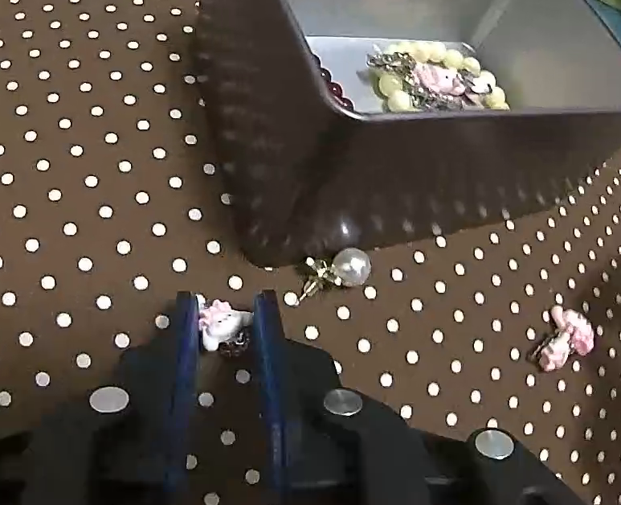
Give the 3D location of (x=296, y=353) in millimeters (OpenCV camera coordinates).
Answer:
(-2, 20, 97)

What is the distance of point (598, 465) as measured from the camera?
0.508ft

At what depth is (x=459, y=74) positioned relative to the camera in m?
0.207

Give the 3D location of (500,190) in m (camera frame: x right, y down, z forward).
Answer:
(0.062, -0.018, 0.152)

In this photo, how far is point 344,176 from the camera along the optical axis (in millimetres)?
107

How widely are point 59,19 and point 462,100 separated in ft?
0.561

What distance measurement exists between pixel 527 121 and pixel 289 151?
0.060 meters

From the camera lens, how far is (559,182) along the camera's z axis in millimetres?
170

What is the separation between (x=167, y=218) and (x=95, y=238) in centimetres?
2.2

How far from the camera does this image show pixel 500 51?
0.684ft

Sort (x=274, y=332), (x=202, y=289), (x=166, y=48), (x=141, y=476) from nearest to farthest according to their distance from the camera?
(x=141, y=476) < (x=274, y=332) < (x=202, y=289) < (x=166, y=48)

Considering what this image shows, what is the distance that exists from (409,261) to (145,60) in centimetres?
11.7

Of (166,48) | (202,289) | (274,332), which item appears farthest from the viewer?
(166,48)

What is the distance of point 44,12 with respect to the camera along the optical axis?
0.157 meters

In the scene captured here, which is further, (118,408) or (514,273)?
(514,273)

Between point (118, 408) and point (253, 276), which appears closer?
point (118, 408)

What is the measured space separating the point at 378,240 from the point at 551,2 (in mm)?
132

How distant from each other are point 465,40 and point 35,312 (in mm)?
216

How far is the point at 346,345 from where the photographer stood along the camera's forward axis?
0.144m

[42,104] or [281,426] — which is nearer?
[281,426]

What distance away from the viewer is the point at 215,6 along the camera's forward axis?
13.6 cm

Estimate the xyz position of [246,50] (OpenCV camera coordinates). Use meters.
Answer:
(-0.016, -0.052, 0.120)

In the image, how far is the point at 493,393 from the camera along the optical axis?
0.503 feet
